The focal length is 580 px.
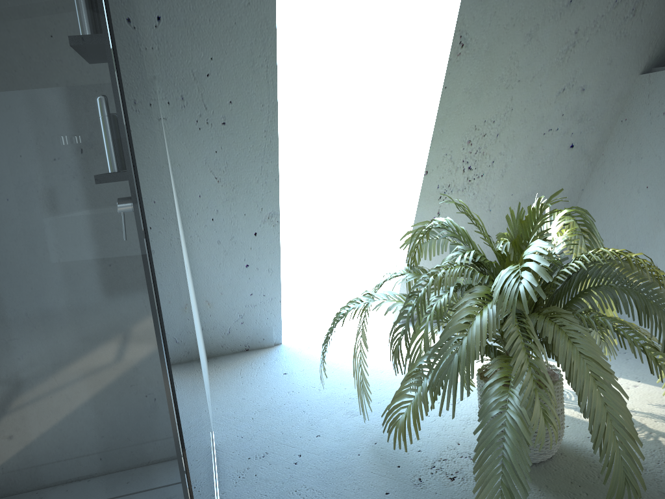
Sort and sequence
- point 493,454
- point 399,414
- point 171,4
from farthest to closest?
point 171,4
point 399,414
point 493,454

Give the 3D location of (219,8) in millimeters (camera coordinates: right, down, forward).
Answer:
(-362, -770, 1842)

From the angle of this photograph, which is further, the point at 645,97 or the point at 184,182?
the point at 645,97

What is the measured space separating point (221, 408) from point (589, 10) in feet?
7.25

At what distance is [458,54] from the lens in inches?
86.6

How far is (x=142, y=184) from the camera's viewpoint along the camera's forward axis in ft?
2.89

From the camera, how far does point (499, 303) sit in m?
1.47

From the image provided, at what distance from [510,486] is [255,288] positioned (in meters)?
1.77

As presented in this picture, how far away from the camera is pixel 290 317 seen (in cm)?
357

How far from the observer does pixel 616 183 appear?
2.75 meters

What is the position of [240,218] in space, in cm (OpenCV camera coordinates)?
(-40, -13, 251)

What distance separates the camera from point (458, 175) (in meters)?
2.67

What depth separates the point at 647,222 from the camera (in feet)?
8.50

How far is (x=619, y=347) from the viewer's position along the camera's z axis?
2693 millimetres

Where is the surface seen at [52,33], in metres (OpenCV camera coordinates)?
(-0.36, -0.27, 0.73)

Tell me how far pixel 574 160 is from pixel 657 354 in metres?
1.46

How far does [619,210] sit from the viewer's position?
276cm

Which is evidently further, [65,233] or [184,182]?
[184,182]

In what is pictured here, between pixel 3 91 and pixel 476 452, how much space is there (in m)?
1.23

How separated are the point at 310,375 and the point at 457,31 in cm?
166

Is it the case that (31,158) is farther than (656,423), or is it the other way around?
(656,423)

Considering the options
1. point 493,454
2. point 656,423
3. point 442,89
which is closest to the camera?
point 493,454

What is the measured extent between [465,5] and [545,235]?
0.95 metres
